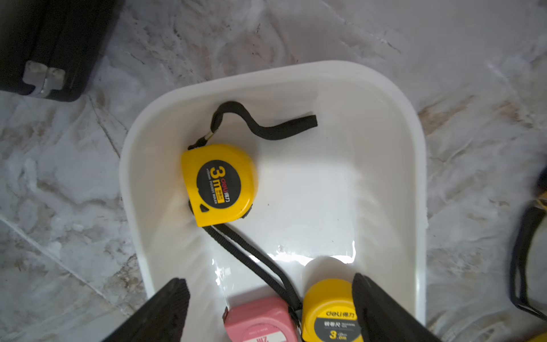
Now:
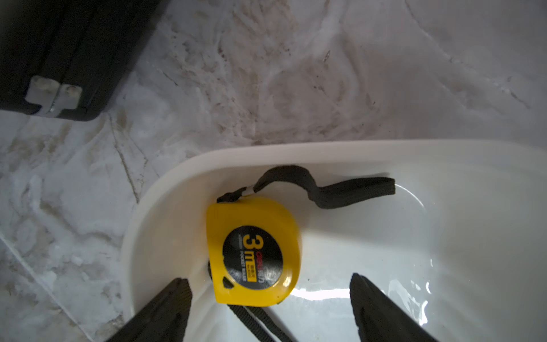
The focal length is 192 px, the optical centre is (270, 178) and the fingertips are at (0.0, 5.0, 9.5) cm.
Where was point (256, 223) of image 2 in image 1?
[218, 157]
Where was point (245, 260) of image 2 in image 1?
[214, 187]
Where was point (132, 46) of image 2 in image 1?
[101, 33]
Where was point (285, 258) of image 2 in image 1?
[242, 179]
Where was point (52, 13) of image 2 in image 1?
[38, 9]
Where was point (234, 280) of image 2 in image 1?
[208, 204]
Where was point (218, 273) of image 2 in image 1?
[195, 202]
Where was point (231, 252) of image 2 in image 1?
[203, 183]
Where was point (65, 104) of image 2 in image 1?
[52, 85]
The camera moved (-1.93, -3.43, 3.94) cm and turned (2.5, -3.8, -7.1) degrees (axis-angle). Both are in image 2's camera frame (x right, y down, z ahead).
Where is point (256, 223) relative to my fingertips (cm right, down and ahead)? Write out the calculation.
In image 1: (218, 157)
Lens distortion: small
Without the rotation = (218, 157) rotated by (-2.5, 3.8, 7.1) degrees = (234, 160)
Shift in y = 160 − 223 = -63 px
Pixels from centre = 160 − 178 = -18 px
Depth = (focal length × move down − pixels from centre × move ahead) ÷ shift = (192 × (-3.43) − (-18) × 3.94) ÷ (-63) = (-658.56 − (-70.92)) ÷ (-63) = -587.64 ÷ (-63) = 9.3 cm
Right of the camera = (x − centre x) × depth ÷ focal length = (256 − 270) × 9.3 ÷ 192 = -0.7 cm
Down from the camera = (y − centre y) × depth ÷ focal length = (223 − 178) × 9.3 ÷ 192 = 2.2 cm
Offset = (right, down, depth) − fingertips = (-0.7, 2.2, 9.3) − (0.0, 5.0, 9.5) = (-0.7, -2.8, -0.2) cm
Would the fingertips close on that exact spot? no
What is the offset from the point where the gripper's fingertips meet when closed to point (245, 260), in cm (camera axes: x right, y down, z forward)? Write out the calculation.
In image 1: (214, 187)
Lens distortion: small
Without the rotation = (214, 187) rotated by (-2.5, 3.8, 7.1) degrees = (226, 189)
Shift in y = 189 − 260 = -71 px
Pixels from centre = 189 − 178 = 11 px
Depth = (focal length × move down − pixels from centre × move ahead) ÷ shift = (192 × (-3.43) − 11 × 3.94) ÷ (-71) = (-658.56 − 43.34) ÷ (-71) = -701.9 ÷ (-71) = 9.9 cm
Right of the camera ≈ -1.3 cm
Down from the camera ≈ 3.9 cm
Offset = (right, down, depth) − fingertips = (-1.3, 3.9, 9.9) − (0.0, 5.0, 9.5) = (-1.3, -1.1, 0.4) cm
Would the fingertips close on that exact spot? maybe
